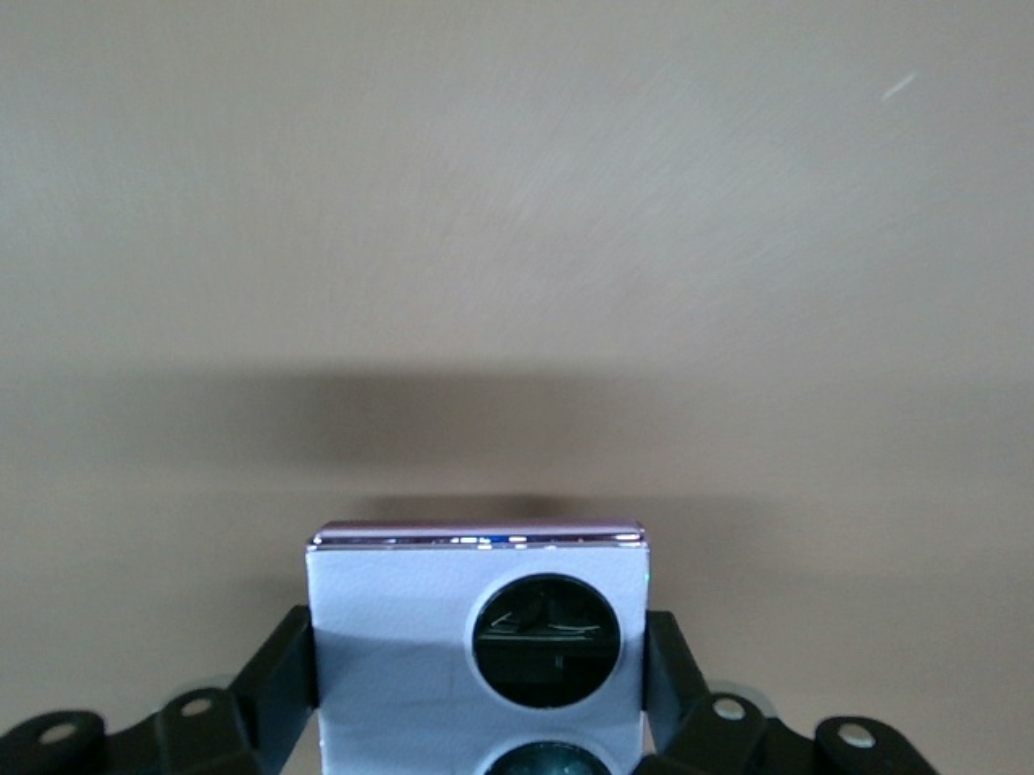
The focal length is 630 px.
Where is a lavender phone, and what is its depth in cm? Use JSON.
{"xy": [480, 648], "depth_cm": 13.6}
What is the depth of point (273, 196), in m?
0.18
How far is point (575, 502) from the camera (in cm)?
19.2
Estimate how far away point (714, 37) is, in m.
0.17
